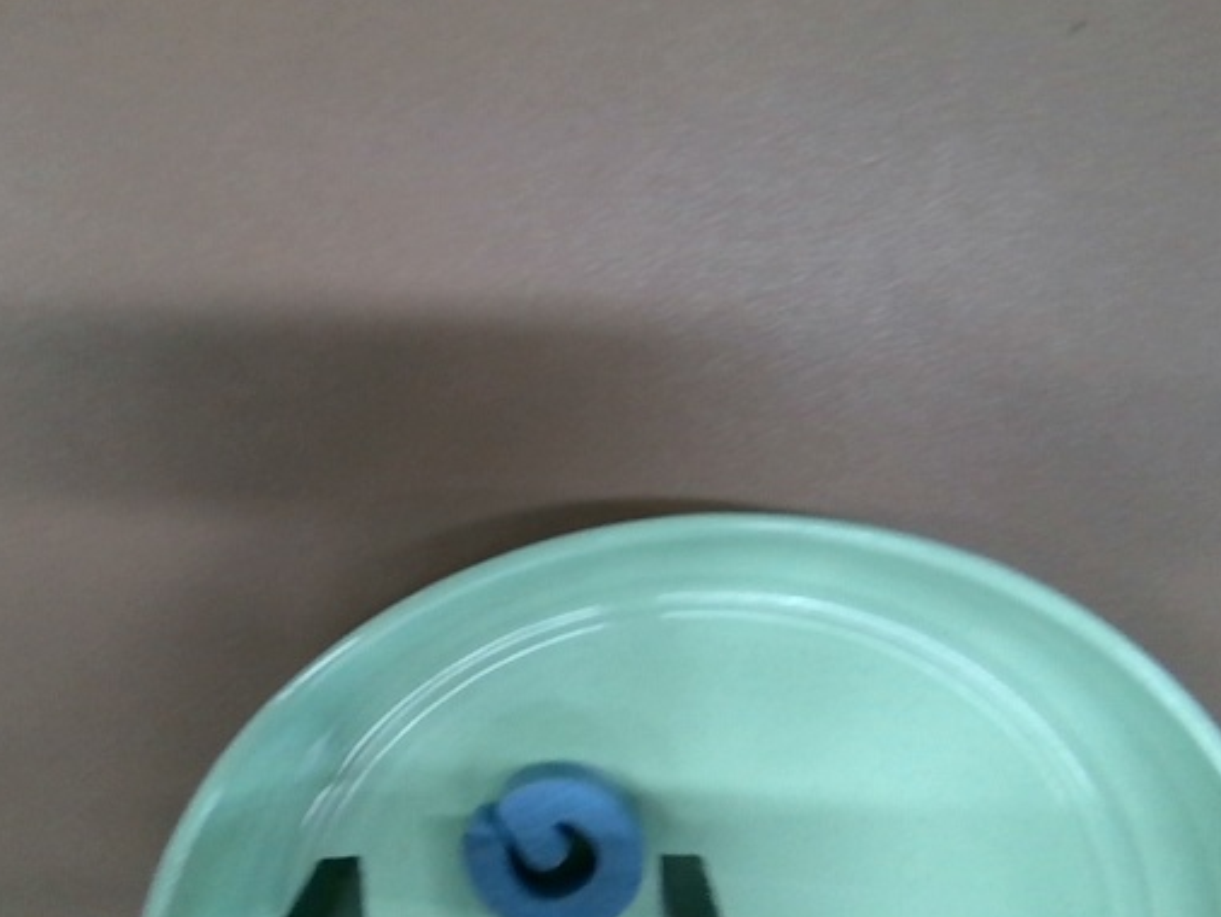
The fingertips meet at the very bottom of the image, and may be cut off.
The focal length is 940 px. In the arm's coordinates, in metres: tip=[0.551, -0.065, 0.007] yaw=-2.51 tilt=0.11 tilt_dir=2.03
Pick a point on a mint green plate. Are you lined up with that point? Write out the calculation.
Mint green plate: at (932, 775)
Going straight down, the gripper lands at: (510, 892)
Gap right in the picture ≈ 0.075 m
Gap up in the picture ≈ 0.021 m
Picture right, in the arm's axes = (cos(yaw), sin(yaw)) = (cos(-2.51), sin(-2.51)) = (-0.807, -0.590)
Picture up, in the arm's axes = (-sin(yaw), cos(yaw)) = (0.590, -0.807)
Move = gap right · picture right + gap up · picture up = 0.075 · (-0.807, -0.590) + 0.021 · (0.590, -0.807) = (-0.048, -0.061) m
Goal = tip + move = (0.551, -0.065) + (-0.048, -0.061) = (0.503, -0.126) m
Distance to move = √((-0.048)² + (-0.061)²) = 0.078 m
Lined up (within 0.02 m)? 0.078 ≥ 0.02, so no
